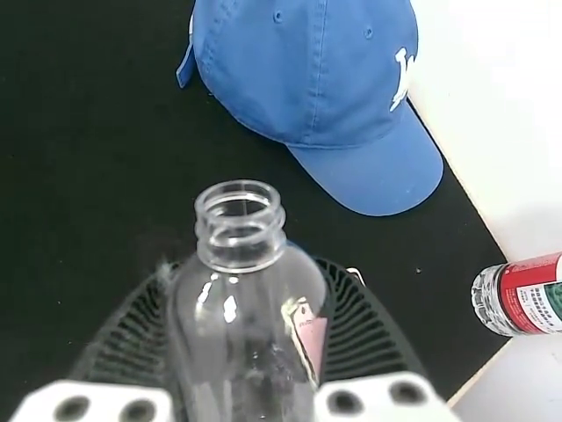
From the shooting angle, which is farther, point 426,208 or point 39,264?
point 426,208

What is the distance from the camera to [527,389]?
35.4 centimetres

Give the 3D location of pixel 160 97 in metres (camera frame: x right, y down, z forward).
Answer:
(-0.088, -0.084, 0.305)

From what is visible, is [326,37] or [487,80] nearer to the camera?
[326,37]

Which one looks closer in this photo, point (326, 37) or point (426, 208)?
point (326, 37)

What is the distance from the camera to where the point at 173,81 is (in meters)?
0.313

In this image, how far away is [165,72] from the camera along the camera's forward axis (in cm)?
31.3

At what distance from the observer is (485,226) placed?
381 mm

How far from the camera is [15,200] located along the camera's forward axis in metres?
0.253

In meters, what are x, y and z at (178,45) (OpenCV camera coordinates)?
(-0.078, -0.131, 0.322)

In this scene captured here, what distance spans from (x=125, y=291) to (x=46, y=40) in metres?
0.189

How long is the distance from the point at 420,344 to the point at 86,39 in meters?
0.350

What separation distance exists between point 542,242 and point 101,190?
0.379m

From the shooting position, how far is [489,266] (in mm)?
367

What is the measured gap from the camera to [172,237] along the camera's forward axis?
279 mm

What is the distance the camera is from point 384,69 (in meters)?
0.278

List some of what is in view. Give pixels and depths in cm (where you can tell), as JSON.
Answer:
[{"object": "blue cap", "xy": [315, 88], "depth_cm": 27.6}, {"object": "clear open bottle", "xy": [242, 299]}, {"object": "red-labelled bottle", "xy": [517, 295], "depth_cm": 30.6}]

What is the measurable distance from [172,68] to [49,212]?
0.142 m
